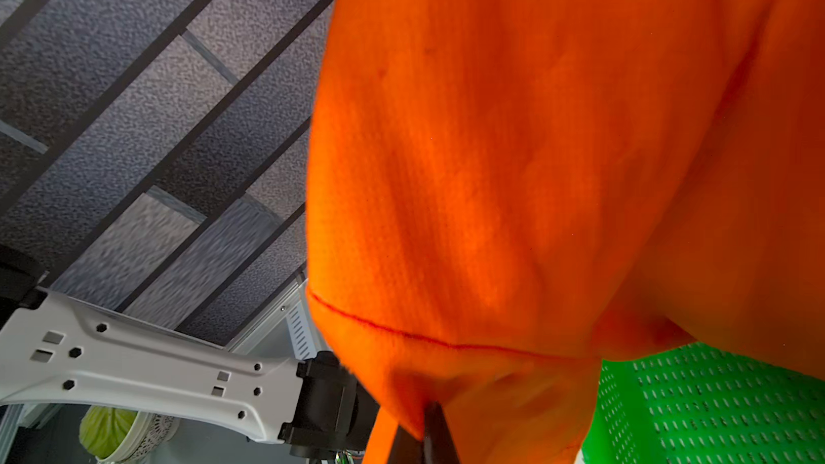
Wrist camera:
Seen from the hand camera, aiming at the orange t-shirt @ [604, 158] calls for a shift up.
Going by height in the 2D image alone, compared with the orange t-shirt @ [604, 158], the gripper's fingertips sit lower.
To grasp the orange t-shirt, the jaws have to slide right.
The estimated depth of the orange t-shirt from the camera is 7.2 cm.
